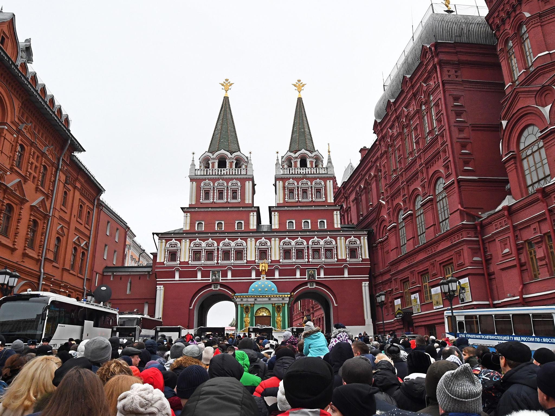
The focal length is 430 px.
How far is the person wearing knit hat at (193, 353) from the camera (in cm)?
691.0
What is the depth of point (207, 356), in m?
6.98
